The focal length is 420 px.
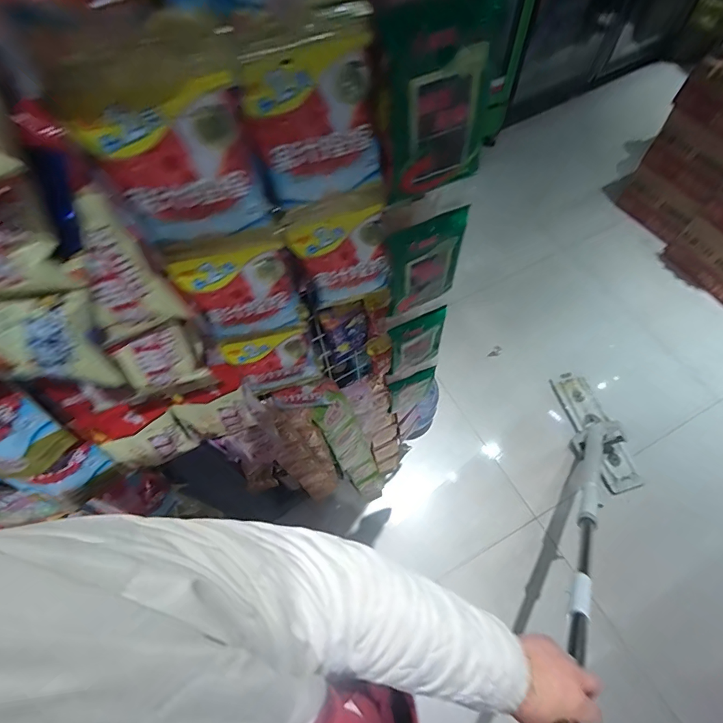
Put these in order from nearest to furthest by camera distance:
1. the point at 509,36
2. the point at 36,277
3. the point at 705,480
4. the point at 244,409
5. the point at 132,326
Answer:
the point at 36,277, the point at 132,326, the point at 244,409, the point at 705,480, the point at 509,36

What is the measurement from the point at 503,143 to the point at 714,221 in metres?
0.92

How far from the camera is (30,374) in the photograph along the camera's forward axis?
11.67 inches

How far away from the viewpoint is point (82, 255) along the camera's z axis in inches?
10.45

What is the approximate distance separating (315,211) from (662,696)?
1519mm

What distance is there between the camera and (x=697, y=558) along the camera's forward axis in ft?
4.04

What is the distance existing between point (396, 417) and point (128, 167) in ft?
2.87

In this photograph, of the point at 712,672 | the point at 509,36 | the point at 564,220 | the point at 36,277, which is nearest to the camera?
the point at 36,277

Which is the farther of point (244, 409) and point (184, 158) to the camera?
point (244, 409)

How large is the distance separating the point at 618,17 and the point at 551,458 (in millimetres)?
1947

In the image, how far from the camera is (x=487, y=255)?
172.8 centimetres

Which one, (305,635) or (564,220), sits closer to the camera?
(305,635)

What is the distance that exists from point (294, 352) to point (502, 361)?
1.17 meters

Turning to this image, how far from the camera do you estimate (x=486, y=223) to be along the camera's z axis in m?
1.78

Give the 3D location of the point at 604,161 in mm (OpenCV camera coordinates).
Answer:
(1120, -922, 1953)

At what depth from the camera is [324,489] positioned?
1195 millimetres

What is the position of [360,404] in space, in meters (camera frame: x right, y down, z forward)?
(-0.002, 0.087, 0.862)

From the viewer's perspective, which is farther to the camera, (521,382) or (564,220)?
(564,220)

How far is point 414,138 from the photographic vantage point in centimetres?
31.1

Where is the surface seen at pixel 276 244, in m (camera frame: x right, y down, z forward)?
(-0.071, -0.098, 0.356)

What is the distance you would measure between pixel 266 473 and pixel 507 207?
1.56m

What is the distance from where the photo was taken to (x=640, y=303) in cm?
165.5

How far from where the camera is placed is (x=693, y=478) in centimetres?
131.1
